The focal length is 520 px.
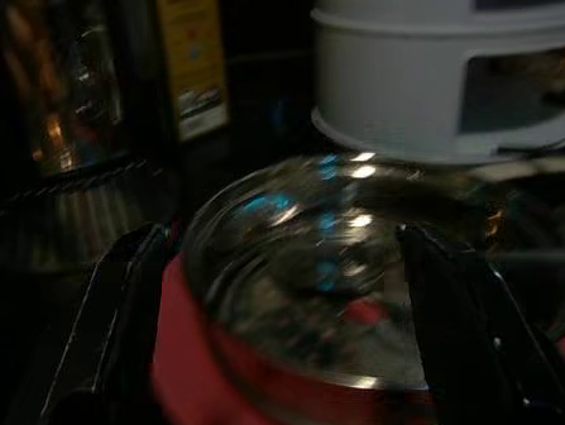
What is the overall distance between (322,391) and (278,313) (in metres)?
0.08

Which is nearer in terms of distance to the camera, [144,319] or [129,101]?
[144,319]

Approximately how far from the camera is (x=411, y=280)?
4.24 inches

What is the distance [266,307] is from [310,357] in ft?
0.13

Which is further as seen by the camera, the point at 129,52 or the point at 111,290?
the point at 129,52

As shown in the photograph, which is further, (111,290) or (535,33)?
(535,33)

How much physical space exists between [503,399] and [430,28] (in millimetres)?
329

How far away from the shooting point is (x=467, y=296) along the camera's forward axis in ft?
0.27

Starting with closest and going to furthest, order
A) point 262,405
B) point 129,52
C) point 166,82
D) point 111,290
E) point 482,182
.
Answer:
point 111,290, point 262,405, point 482,182, point 129,52, point 166,82

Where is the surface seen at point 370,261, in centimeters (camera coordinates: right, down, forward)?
(4.6, 2.5, 27.3)

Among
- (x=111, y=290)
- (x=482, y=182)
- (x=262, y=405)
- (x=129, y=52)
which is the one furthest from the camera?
(x=129, y=52)

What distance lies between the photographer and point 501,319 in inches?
3.08

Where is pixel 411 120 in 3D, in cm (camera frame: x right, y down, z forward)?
(9.6, -6.9, 38.9)

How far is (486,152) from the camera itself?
1.279 feet

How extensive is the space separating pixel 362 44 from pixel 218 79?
155mm

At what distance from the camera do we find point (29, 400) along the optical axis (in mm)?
63

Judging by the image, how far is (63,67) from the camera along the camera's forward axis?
0.32m

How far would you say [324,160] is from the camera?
294 millimetres

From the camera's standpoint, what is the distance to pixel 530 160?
0.38 m

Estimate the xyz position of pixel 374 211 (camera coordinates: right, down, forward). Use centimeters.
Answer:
(5.1, -0.1, 28.9)

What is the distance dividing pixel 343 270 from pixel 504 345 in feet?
0.65

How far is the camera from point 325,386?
0.574ft

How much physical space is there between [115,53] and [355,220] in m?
0.20
